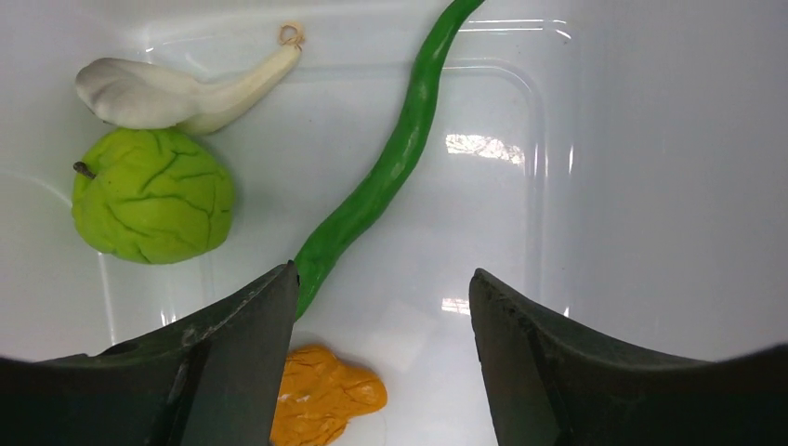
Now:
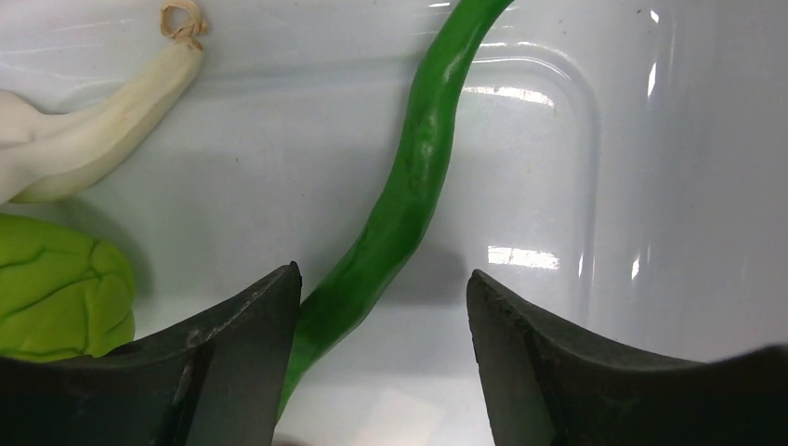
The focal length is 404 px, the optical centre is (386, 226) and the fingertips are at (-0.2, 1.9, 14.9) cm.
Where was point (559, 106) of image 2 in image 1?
[517, 97]
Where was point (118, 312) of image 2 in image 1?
[228, 203]
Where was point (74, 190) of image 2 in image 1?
[209, 130]
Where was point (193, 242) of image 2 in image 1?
[272, 174]
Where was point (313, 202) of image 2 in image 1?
[348, 151]
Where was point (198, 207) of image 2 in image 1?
[279, 150]
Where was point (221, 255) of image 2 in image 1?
[287, 184]
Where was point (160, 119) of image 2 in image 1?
[266, 92]
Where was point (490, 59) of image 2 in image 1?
[473, 66]
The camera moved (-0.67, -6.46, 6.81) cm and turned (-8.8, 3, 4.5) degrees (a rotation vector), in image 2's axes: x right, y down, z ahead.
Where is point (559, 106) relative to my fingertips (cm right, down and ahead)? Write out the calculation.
Same point in image 1: (517, 97)
Lens distortion: small
Without the rotation = (517, 97) rotated by (8.8, -3, -4.5) degrees = (488, 17)
Shift in y = 17 - 106 = -89 px
Pixels from centre = 17 - 226 = -209 px
Depth = (focal length * move down - pixels from centre * move ahead) / shift = (404 * (-6.46) - (-209) * 6.81) / (-89) = (-2609.84 - (-1423.29)) / (-89) = -1186.55 / (-89) = 13.3 cm
Right of the camera = (x - centre x) * depth / focal length = (559 - 386) * 13.3 / 404 = 5.7 cm
Down from the camera = (y - centre y) * depth / focal length = (106 - 226) * 13.3 / 404 = -4.0 cm
Offset = (right, down, depth) - fingertips = (5.7, -4.0, 13.3) - (-0.2, 1.9, 14.9) = (5.9, -5.9, -1.6) cm
Between the fingers? no
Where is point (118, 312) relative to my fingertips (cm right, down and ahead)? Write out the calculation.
Same point in image 1: (228, 203)
Lens distortion: small
Without the rotation = (228, 203) rotated by (8.8, -3, -4.5) degrees = (196, 152)
Shift in y = 152 - 312 = -160 px
Pixels from centre = 152 - 226 = -74 px
Depth = (focal length * move down - pixels from centre * move ahead) / shift = (404 * (-6.46) - (-74) * 6.81) / (-160) = (-2609.84 - (-503.94)) / (-160) = -2105.9 / (-160) = 13.2 cm
Right of the camera ~ -8.9 cm
Down from the camera ~ 2.9 cm
Offset = (right, down, depth) - fingertips = (-8.9, 2.9, 13.2) - (-0.2, 1.9, 14.9) = (-8.7, 1.0, -1.7) cm
Between the fingers? no
